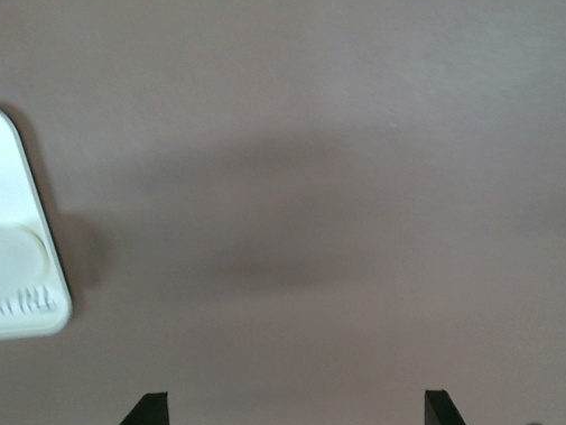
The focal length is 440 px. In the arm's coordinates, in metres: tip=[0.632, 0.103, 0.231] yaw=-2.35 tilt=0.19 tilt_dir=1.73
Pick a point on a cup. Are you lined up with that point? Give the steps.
Cup: at (9, 259)
Going straight down, the gripper lands at: (339, 239)
Offset right in the picture ≈ -0.281 m
Offset up in the picture ≈ -0.010 m
Picture right, in the arm's axes = (cos(yaw), sin(yaw)) = (cos(-2.35), sin(-2.35)) = (-0.703, -0.711)
Picture up, in the arm's axes = (-sin(yaw), cos(yaw)) = (0.711, -0.703)
Move = offset right × picture right + offset up × picture up = -0.281 × (-0.703, -0.711) + (-0.010) × (0.711, -0.703) = (0.190, 0.207) m
Goal = tip + move = (0.632, 0.103) + (0.190, 0.207) = (0.822, 0.310) m
Distance to move = √(0.190² + 0.207²) = 0.281 m
Lined up (within 0.02 m)? 0.281 ≥ 0.02, so no
